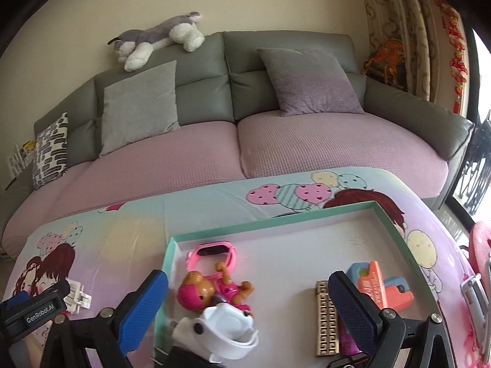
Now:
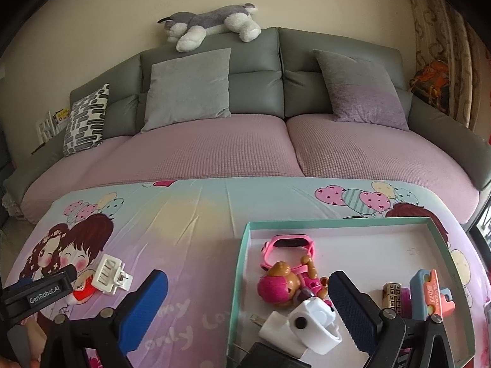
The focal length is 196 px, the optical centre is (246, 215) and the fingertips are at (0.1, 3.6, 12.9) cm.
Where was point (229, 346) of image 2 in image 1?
[154, 350]
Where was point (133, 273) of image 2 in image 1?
[91, 293]
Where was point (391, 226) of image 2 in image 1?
[328, 218]
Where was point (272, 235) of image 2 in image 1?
[197, 245]
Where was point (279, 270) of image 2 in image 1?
[191, 279]
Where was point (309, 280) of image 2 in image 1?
[223, 286]
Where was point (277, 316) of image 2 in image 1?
[185, 322]
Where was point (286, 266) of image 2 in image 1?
[197, 274]
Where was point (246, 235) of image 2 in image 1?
[171, 248]
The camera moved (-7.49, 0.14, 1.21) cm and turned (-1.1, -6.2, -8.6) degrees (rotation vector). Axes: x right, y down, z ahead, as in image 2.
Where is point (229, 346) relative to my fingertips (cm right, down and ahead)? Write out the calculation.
Match in image 1: (154, 350)
Lens distortion: too large to triangulate
Estimated depth ≈ 13.9 cm
Right of the camera ≈ -1.5 cm
Down from the camera ≈ 11.2 cm
From the fingertips = (right, down, depth) - fingertips = (-1.5, 11.2, 13.9) - (0.1, 3.6, 12.9) = (-1.6, 7.6, 1.0) cm
Is that point where the fingertips would close? no
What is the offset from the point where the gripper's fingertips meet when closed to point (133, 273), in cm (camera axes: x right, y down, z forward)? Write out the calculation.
Match in image 1: (91, 293)
Lens distortion: too large to triangulate
Estimated depth ≈ 22.9 cm
Right of the camera ≈ -15.6 cm
Down from the camera ≈ 8.0 cm
From the fingertips = (right, down, depth) - fingertips = (-15.6, 8.0, 22.9) - (0.1, 3.6, 12.9) = (-15.7, 4.4, 10.0) cm
Is that point where the fingertips would close? no
